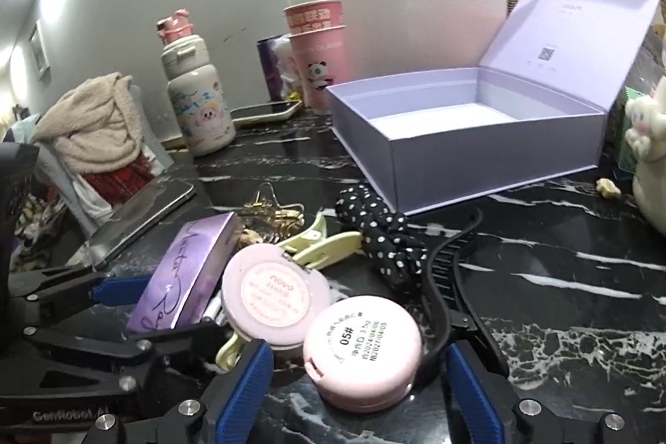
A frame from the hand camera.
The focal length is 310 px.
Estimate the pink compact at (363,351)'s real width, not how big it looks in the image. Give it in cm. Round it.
5 centimetres
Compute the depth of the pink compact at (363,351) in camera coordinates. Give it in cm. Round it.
12 centimetres
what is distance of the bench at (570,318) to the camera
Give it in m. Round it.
0.14 metres
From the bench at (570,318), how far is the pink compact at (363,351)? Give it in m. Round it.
0.11 metres
